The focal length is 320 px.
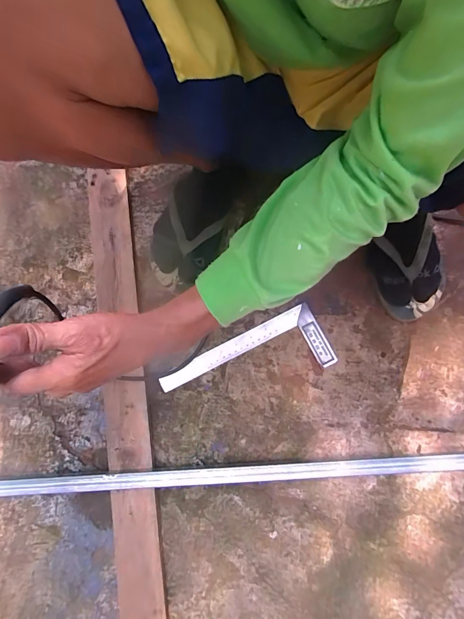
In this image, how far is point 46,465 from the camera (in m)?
0.456

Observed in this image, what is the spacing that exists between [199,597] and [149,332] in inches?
15.62

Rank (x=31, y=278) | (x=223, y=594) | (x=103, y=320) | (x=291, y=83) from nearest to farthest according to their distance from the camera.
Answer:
(x=103, y=320), (x=291, y=83), (x=223, y=594), (x=31, y=278)

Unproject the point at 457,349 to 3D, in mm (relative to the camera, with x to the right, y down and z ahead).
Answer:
(341, 62, 485)

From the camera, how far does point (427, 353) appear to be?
1.584 ft

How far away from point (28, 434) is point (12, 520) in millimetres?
114

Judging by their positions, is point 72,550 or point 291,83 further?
point 72,550

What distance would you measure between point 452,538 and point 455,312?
320 mm

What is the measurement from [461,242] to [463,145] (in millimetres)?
385

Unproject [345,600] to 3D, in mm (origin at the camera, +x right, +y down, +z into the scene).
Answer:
(151, 388, 413)

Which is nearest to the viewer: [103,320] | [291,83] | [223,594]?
[103,320]

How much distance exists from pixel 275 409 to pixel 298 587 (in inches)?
9.14

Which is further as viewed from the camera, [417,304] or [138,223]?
[138,223]

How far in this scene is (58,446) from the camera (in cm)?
46.0

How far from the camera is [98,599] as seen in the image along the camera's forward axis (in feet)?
1.371

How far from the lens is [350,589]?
0.416 metres

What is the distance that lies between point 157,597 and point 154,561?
0.141ft

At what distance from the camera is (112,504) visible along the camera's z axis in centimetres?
42.8

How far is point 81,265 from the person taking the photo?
52.5 centimetres

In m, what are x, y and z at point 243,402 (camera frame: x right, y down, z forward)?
(0.017, 0.138, 0.473)

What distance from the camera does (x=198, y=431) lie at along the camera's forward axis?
0.465 metres

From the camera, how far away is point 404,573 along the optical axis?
0.416 m

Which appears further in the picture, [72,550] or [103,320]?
[72,550]
